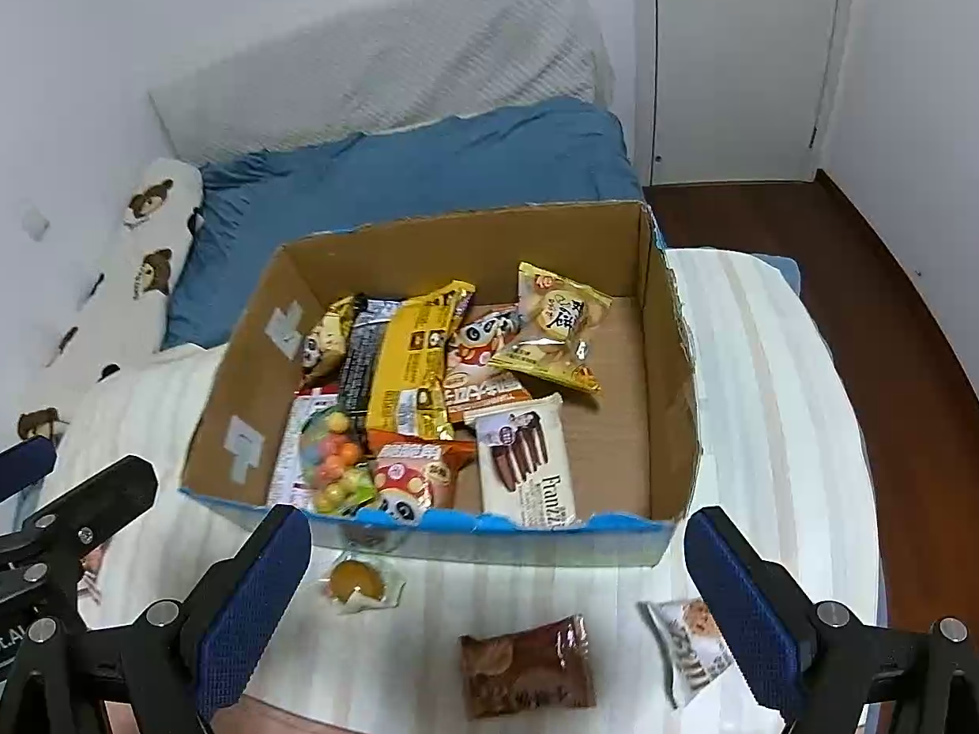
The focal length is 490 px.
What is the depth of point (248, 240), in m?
1.262
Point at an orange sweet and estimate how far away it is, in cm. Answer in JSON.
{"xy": [352, 582], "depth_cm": 32.2}
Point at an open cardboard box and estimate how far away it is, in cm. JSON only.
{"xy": [669, 407], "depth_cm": 31.0}
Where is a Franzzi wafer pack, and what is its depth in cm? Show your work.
Location: (527, 462)
Edge pixels: (479, 473), (568, 461)
Apparent size = sqrt((568 - 479)^2 + (473 - 461)^2) = 90 px
True size: about 6.3 cm
Depth = focal length * true size / apparent size = 490 * 6.3 / 90 = 34.3 cm
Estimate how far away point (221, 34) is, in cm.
113.6
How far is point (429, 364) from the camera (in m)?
0.392
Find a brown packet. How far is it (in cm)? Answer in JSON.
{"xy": [527, 668], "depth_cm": 28.2}
